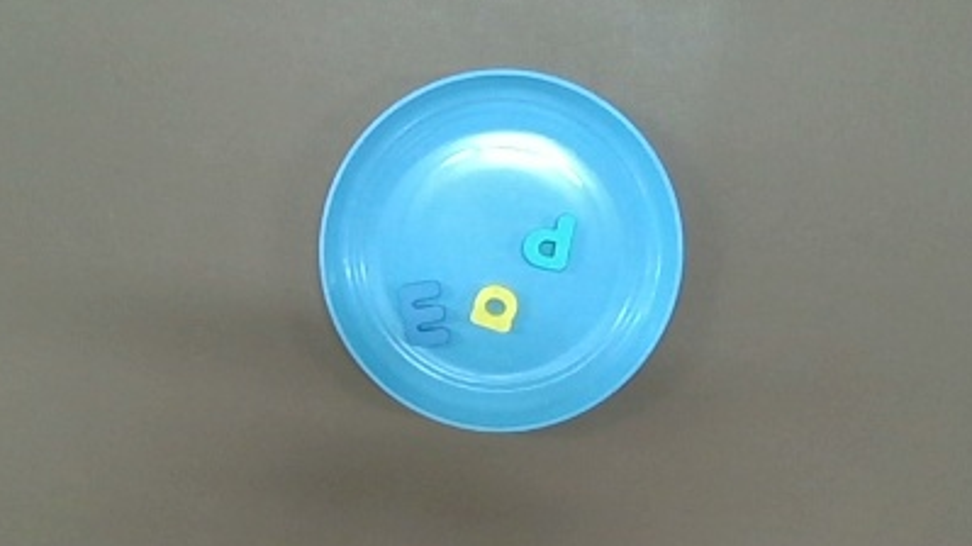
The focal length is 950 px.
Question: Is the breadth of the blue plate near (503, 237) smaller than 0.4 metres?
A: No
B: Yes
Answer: B

